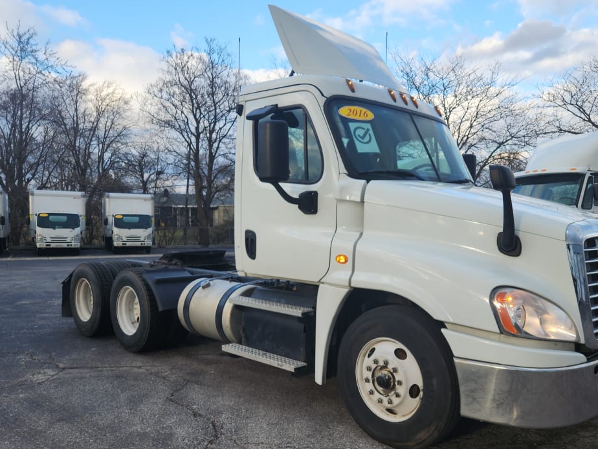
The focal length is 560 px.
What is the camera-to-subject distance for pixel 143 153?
41478mm

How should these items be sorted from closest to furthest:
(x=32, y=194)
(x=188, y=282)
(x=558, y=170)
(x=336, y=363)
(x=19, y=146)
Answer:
(x=336, y=363) → (x=188, y=282) → (x=558, y=170) → (x=32, y=194) → (x=19, y=146)

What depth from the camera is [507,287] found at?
3.27 m

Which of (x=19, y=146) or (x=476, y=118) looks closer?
(x=476, y=118)

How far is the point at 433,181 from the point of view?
452cm

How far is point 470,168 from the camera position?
571 centimetres

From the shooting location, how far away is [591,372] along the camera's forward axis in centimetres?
324

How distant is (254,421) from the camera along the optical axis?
4.39 metres

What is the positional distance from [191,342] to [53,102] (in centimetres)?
3422

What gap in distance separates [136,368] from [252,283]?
65.7 inches

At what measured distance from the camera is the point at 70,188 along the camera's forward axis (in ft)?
124

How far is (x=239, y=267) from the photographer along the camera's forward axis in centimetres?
519

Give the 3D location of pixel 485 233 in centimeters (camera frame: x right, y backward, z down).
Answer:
(120, -354, 6)

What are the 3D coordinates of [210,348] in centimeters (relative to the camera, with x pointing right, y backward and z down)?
(-110, -694, 154)

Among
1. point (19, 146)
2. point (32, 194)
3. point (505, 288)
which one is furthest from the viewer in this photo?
point (19, 146)

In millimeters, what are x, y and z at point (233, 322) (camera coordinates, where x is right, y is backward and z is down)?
(-618, -5319, 940)

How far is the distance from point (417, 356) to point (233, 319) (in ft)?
7.37

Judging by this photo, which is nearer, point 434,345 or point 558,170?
point 434,345

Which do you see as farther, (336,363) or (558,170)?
(558,170)

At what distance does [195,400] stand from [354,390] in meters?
1.68

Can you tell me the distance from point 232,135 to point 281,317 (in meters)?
33.6

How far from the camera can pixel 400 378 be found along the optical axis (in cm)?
367

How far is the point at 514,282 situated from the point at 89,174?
39405 millimetres
